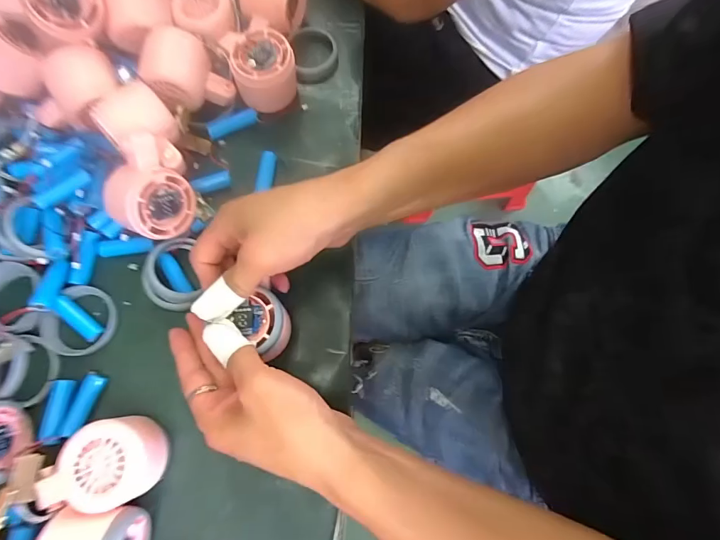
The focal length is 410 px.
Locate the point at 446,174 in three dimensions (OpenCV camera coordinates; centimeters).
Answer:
(6.0, -6.8, 29.8)

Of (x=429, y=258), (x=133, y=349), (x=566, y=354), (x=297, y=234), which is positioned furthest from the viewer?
(x=429, y=258)

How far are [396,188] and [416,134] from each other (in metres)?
0.047

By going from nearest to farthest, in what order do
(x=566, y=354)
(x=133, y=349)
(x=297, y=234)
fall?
(x=297, y=234), (x=133, y=349), (x=566, y=354)

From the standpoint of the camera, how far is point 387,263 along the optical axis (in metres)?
0.482

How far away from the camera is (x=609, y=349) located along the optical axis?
33.7 cm

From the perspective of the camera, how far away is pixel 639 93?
29.7cm

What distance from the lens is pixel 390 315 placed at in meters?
0.474

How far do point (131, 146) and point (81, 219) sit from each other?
94 mm

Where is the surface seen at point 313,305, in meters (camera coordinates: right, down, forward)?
(-0.042, 0.030, 0.354)

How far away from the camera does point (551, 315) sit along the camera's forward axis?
412mm

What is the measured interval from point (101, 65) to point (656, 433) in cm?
50.3

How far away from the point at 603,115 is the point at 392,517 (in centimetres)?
30.5

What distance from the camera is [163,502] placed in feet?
1.035

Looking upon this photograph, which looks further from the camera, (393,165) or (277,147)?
(277,147)

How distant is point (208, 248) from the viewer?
30.2cm

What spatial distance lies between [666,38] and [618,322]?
0.197 meters

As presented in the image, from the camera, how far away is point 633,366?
0.311 m

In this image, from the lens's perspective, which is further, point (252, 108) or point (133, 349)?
point (252, 108)

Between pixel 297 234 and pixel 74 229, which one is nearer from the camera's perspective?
pixel 297 234

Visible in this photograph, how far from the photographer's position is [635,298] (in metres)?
0.326

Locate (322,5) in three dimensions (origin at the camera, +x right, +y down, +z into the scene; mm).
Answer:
(-46, -312, 483)

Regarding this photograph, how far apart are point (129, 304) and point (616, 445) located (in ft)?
1.303
